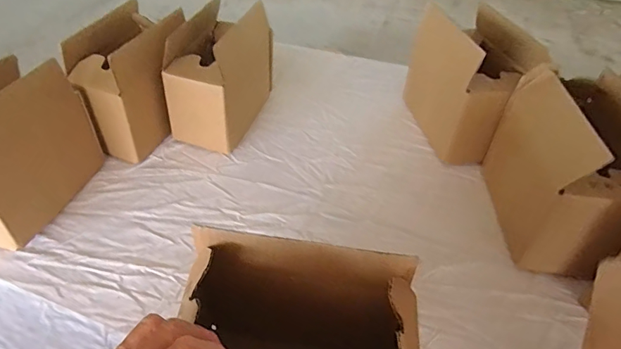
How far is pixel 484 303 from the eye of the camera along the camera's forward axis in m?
0.493

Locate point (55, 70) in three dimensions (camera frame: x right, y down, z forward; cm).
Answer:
(-30.5, -12.5, 50.8)

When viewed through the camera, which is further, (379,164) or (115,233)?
(379,164)

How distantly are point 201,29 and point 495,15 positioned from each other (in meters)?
0.417

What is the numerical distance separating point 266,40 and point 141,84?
220 mm

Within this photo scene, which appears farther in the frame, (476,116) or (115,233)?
(476,116)

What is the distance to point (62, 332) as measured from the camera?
42.6cm

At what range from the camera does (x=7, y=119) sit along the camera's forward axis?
0.471 m

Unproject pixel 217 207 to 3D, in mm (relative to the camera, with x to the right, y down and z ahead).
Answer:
(-121, 43, 571)

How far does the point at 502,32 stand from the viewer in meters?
0.664

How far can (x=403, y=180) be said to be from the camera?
636mm

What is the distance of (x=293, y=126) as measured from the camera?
28.48 inches

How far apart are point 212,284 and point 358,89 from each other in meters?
0.497

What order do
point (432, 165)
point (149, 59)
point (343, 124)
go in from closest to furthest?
point (149, 59)
point (432, 165)
point (343, 124)

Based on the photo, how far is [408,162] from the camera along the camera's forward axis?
2.176 feet

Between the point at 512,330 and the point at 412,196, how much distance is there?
0.661 feet

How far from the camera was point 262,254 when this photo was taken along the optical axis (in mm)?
342

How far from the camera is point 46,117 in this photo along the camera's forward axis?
1.720ft

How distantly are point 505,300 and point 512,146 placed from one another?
189mm

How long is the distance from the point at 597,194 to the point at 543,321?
13.5cm

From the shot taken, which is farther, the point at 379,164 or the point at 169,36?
the point at 379,164

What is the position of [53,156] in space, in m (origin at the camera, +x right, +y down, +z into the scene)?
(-0.342, -0.025, 0.560)

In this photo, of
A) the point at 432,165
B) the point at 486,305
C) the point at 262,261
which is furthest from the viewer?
the point at 432,165
